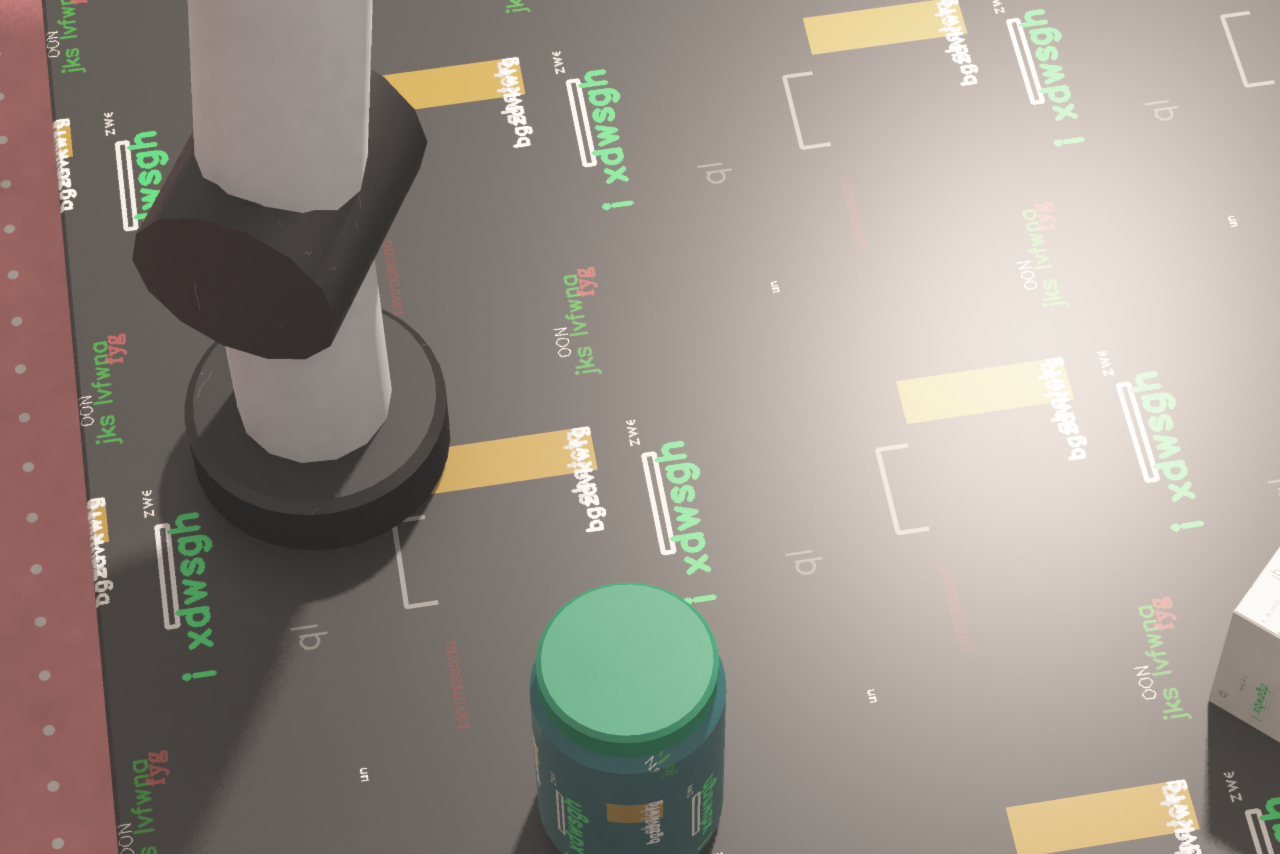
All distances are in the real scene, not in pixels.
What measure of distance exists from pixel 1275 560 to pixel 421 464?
338 mm

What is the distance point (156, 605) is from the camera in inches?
51.57

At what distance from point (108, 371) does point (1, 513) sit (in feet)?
3.429

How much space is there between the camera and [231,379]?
1.327 m

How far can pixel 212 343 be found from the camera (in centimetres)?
138.0

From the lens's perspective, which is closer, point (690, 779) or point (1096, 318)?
point (690, 779)

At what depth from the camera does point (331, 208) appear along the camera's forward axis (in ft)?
3.853

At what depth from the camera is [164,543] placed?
1.326m

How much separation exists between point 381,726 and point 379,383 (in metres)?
0.135

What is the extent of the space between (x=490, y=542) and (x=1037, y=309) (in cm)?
25.6

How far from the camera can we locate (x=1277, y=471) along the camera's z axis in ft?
4.396

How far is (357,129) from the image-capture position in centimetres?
115.1

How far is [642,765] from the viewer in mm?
1162

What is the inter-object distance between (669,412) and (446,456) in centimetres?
9.5

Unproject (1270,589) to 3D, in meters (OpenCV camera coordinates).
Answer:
(0.237, 0.061, 1.228)

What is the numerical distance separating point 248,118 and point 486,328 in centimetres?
27.9

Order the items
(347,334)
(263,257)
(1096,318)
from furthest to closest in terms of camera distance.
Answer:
(1096,318), (347,334), (263,257)

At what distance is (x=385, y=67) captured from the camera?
1.462 m

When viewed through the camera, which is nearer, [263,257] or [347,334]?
[263,257]

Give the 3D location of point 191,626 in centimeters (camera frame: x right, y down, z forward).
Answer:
(-17.9, 8.0, 130.4)

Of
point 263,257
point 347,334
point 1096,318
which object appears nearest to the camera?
point 263,257

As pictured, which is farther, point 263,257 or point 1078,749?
point 1078,749

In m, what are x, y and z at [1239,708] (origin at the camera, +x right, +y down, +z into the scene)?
(0.233, 0.110, 1.271)
